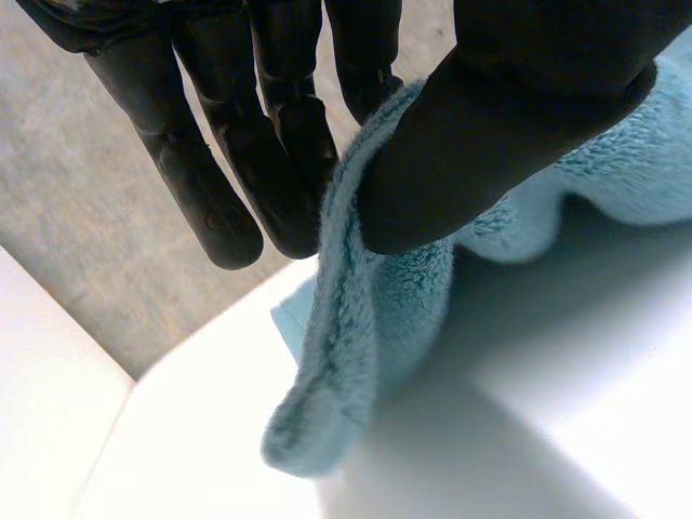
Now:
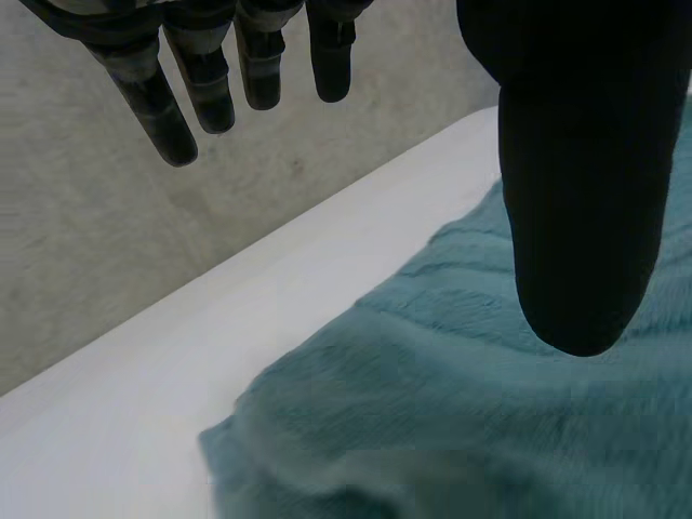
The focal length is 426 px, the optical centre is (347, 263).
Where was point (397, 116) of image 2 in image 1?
out of view
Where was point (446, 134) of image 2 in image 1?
out of view
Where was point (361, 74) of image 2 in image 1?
out of view
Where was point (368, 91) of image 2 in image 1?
out of view
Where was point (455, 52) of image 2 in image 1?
out of view
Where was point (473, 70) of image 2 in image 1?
out of view
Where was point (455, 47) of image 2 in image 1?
out of view
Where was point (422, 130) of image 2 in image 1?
out of view
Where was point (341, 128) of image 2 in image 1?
out of view
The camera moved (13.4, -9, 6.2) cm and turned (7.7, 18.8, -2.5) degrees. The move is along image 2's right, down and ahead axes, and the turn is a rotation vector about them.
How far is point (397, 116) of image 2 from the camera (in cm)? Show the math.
In image 1: out of view, so can't triangulate
Estimated depth ≈ 80.8 cm
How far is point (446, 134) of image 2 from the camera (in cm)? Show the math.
In image 1: out of view, so can't triangulate
Estimated depth ≈ 82.9 cm
